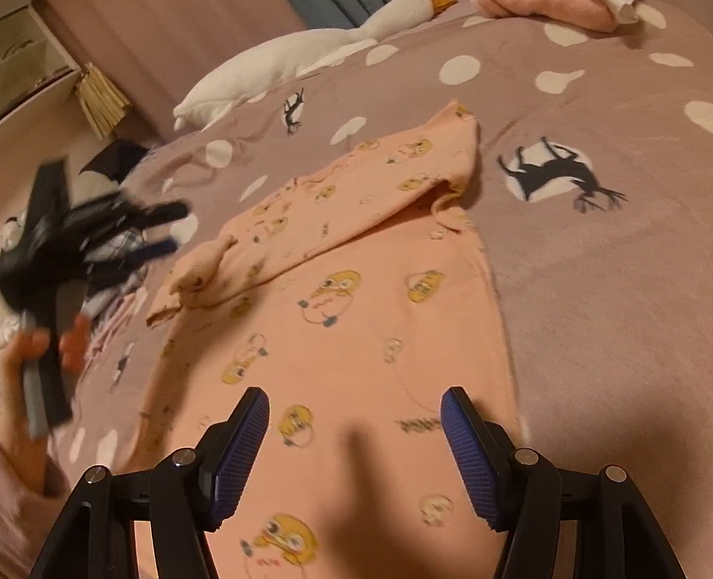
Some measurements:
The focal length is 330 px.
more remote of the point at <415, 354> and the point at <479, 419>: The point at <415, 354>.
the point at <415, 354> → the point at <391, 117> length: 37.3 centimetres.
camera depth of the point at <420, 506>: 10.5 centimetres.
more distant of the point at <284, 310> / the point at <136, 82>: The point at <136, 82>.
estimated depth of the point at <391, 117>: 41.0 centimetres.
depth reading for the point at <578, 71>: 24.8 centimetres.
